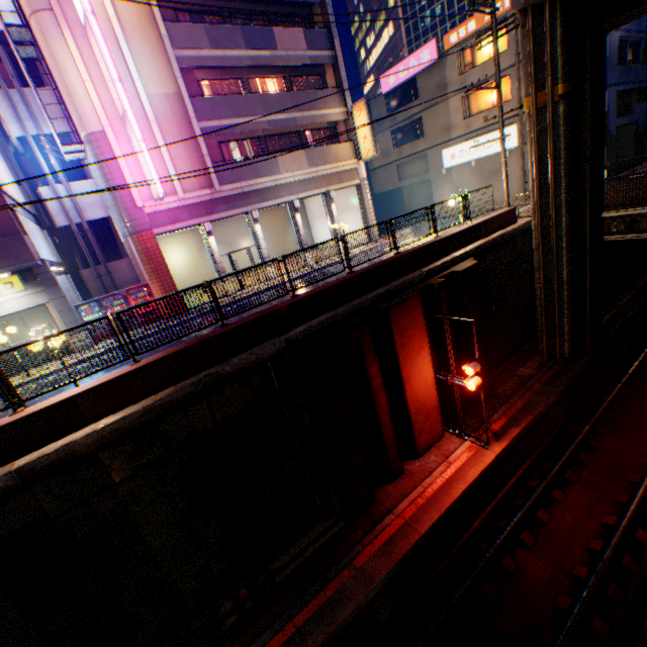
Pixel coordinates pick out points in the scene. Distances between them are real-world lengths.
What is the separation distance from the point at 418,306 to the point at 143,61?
17.1 m

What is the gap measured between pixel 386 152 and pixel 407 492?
31.6 metres

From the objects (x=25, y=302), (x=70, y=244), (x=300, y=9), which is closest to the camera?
(x=25, y=302)

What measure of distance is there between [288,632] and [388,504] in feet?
14.0

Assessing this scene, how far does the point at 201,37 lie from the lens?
16188 millimetres

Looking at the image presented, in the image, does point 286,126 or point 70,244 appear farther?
point 70,244

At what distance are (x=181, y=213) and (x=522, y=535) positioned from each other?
764 inches

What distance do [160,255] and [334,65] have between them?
53.2 ft

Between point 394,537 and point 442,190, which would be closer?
point 394,537

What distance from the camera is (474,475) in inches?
420

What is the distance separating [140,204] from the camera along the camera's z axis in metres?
15.6

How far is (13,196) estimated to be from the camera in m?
14.1

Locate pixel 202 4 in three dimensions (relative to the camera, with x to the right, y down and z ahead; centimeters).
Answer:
(-642, -1696, 1720)

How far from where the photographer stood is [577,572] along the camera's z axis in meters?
8.48

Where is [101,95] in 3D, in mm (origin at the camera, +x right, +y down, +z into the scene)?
(-9941, -10212, 14492)

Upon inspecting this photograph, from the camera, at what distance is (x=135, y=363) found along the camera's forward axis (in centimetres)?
770

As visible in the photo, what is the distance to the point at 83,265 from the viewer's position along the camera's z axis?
70.0 feet

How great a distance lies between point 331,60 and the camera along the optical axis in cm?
2023

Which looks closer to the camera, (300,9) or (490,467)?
(490,467)

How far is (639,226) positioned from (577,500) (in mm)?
12281

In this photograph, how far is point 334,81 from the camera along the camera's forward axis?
21422mm

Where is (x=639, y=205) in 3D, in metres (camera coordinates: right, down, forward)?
(12.38, -4.62, 12.68)

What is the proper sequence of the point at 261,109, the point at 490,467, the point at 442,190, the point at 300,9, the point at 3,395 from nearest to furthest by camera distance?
the point at 3,395, the point at 490,467, the point at 261,109, the point at 300,9, the point at 442,190
